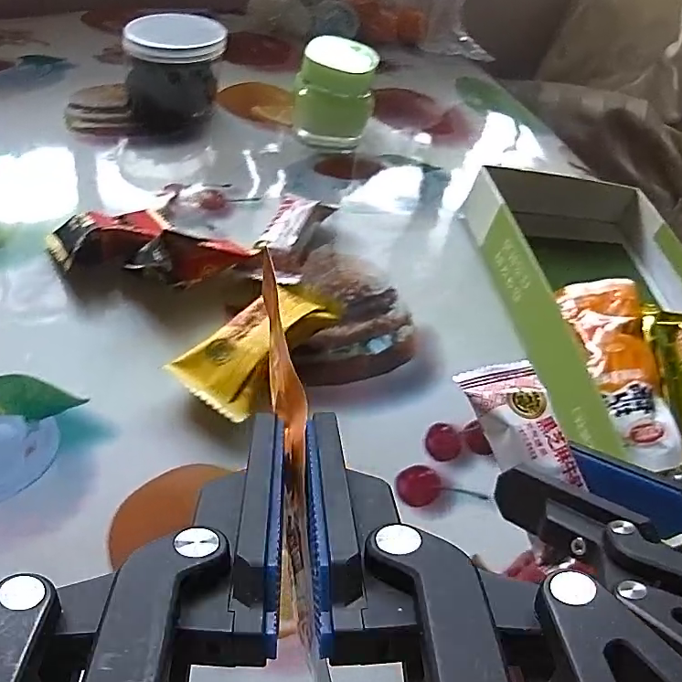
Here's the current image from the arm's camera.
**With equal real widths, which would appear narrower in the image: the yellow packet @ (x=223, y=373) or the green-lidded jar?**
the green-lidded jar

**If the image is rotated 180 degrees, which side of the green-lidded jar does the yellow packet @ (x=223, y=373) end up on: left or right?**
right

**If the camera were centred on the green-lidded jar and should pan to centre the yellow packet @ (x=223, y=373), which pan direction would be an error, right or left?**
right

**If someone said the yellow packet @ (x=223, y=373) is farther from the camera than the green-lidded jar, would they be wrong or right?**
wrong

